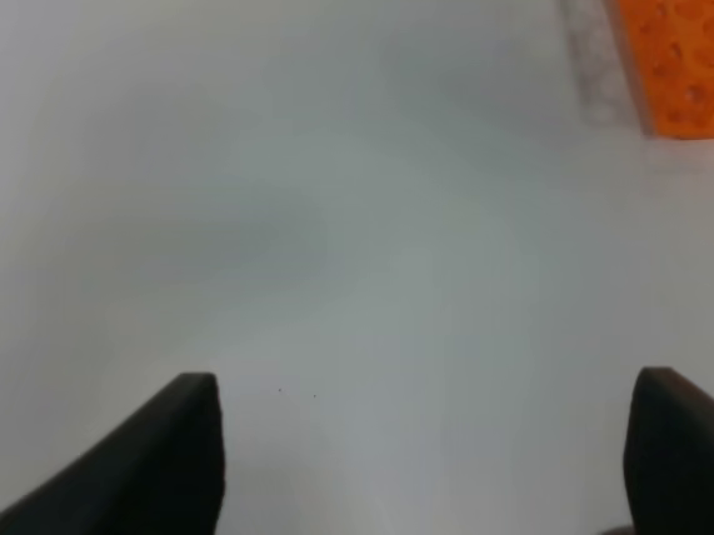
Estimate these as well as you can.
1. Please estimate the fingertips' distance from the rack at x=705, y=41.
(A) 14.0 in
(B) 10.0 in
(A)
